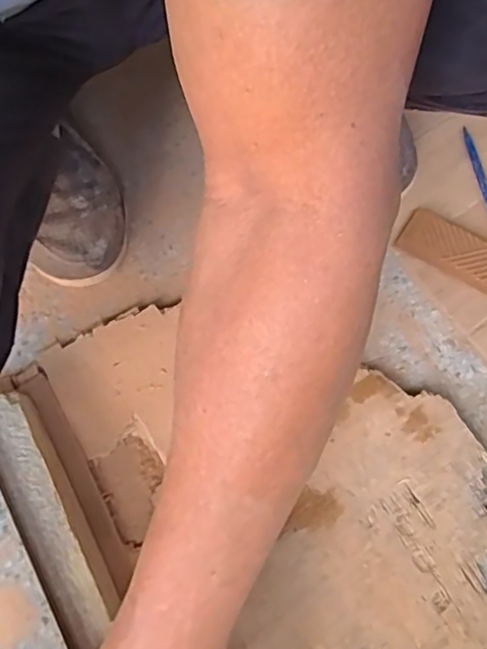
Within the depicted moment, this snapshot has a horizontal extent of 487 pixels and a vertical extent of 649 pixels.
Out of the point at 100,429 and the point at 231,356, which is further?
the point at 100,429

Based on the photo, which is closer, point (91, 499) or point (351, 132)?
point (351, 132)

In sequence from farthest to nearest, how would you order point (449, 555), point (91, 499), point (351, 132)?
point (91, 499) → point (449, 555) → point (351, 132)

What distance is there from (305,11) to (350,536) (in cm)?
41.4

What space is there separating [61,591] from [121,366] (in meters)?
0.174

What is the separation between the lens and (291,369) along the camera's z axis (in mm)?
224

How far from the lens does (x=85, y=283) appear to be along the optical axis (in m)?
0.576

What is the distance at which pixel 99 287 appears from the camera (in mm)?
584

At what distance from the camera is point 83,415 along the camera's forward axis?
540 millimetres

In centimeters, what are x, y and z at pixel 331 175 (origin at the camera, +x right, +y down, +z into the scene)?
(3.0, -5.1, 19.5)

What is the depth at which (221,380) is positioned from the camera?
0.237 m

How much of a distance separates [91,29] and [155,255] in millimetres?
238

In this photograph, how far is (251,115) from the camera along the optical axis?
18.7 centimetres

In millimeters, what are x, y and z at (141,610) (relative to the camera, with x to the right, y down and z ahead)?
(-43, 125, 287)

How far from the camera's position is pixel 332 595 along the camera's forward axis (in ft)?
1.533

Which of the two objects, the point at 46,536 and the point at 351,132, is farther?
the point at 46,536

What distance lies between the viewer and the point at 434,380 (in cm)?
51.3

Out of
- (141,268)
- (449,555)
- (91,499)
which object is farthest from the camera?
(141,268)

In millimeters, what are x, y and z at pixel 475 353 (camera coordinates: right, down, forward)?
(211, 26, 516)

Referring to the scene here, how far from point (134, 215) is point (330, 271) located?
0.435 meters

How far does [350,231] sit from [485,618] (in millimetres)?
377

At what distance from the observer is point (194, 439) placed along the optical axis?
251mm

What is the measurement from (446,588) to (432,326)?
21.2cm
